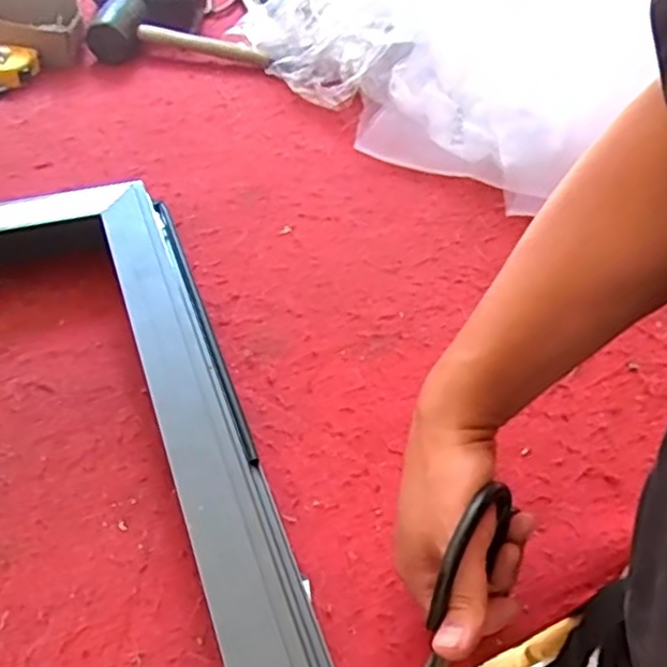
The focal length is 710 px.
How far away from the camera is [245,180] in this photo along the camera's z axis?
817 millimetres

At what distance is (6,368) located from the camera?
62.2 centimetres

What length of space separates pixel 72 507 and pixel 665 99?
487mm

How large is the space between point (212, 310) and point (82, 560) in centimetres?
26.7

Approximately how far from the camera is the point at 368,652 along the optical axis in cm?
48.1

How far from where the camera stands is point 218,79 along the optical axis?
3.192 feet

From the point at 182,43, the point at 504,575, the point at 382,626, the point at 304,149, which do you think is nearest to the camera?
the point at 504,575

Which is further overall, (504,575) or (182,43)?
(182,43)

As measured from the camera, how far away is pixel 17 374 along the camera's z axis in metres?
0.62

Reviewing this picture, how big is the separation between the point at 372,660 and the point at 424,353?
28.3 centimetres

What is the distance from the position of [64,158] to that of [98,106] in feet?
0.36

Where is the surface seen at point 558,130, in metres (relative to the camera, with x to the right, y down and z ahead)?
(0.260, -0.235, 0.834)

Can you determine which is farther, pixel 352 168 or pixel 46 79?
pixel 46 79

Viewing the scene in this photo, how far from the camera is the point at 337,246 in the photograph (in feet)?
2.50

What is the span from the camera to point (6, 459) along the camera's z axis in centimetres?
55.8

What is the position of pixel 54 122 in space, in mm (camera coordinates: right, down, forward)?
(-344, -259, 866)

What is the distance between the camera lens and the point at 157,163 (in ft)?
2.73

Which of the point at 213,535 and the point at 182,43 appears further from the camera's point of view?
the point at 182,43

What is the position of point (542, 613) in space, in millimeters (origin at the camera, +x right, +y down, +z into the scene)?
(151, 203, 512)

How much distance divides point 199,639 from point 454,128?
66.0 cm

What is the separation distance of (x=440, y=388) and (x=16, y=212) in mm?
452

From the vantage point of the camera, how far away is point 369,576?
0.52 metres

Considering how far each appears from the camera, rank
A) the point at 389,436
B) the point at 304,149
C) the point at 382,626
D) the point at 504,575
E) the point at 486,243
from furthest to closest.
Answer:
the point at 304,149 → the point at 486,243 → the point at 389,436 → the point at 382,626 → the point at 504,575
